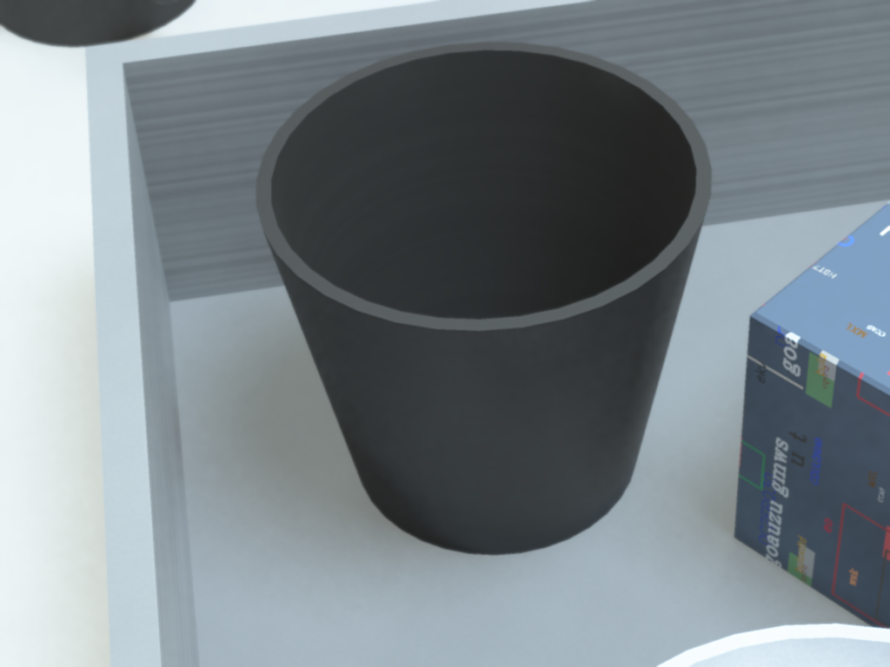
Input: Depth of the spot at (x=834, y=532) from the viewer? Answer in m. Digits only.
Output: 0.402
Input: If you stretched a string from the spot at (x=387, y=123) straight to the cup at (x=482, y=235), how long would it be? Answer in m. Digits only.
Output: 0.038
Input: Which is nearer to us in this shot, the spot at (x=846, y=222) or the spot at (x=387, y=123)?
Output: spot at (x=387, y=123)
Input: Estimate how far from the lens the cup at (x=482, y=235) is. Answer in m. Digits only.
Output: 0.455
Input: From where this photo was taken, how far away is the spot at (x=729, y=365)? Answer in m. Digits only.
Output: 0.469
